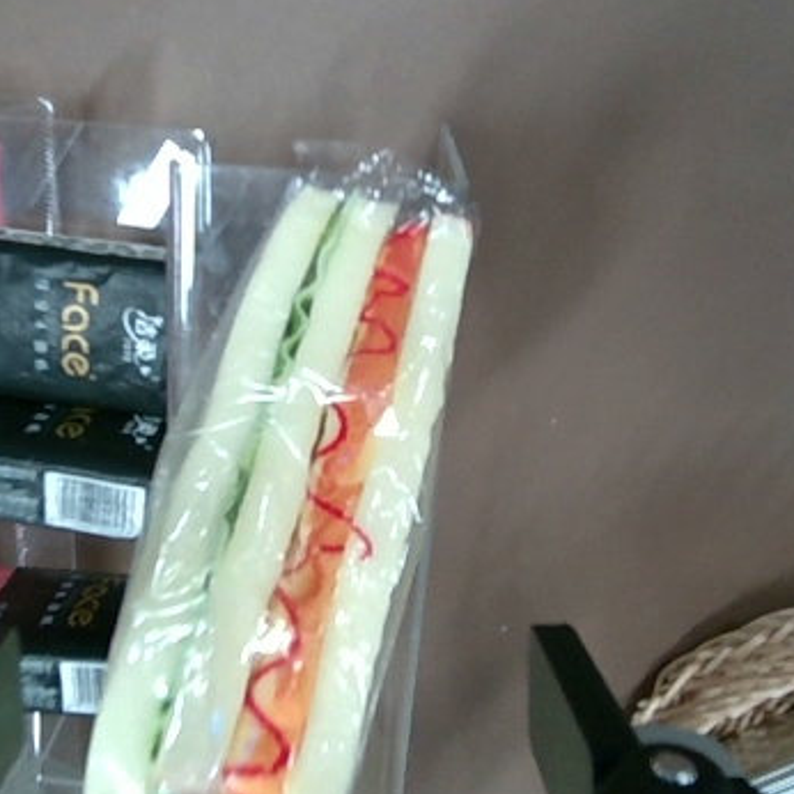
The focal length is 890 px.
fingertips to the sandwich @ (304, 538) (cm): 3.5
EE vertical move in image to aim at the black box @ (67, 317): up
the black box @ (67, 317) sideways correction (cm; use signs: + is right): -7.7
